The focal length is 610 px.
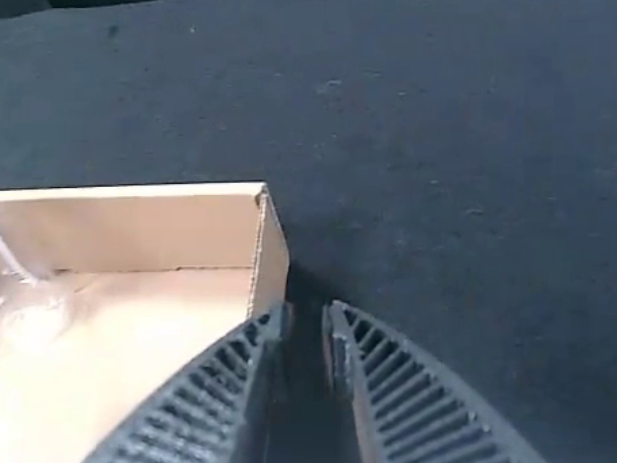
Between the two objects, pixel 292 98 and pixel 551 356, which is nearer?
pixel 551 356

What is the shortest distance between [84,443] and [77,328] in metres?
0.052

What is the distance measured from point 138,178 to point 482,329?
191 millimetres

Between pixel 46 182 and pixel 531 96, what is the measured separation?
25.8 cm

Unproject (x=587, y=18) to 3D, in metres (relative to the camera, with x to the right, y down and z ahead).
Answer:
(0.161, -0.123, 0.339)

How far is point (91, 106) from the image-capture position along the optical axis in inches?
14.35

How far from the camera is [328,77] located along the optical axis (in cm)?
34.6

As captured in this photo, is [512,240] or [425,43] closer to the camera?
[512,240]

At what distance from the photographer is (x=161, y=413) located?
0.100 metres

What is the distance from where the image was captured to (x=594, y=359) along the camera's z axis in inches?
9.01

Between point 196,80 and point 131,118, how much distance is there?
0.043 m

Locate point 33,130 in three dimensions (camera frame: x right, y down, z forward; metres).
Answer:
(-0.154, -0.057, 0.360)

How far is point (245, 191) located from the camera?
9.36 inches

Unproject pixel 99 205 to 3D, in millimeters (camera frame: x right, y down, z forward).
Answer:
(-83, -11, 254)

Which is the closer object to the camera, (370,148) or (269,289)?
(269,289)

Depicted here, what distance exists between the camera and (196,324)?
0.269m

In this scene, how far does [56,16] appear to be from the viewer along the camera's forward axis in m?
0.422

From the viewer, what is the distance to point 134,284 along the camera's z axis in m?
0.287

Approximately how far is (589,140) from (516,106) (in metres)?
0.042

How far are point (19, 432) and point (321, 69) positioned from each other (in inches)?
9.12

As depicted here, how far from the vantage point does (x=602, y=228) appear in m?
0.261
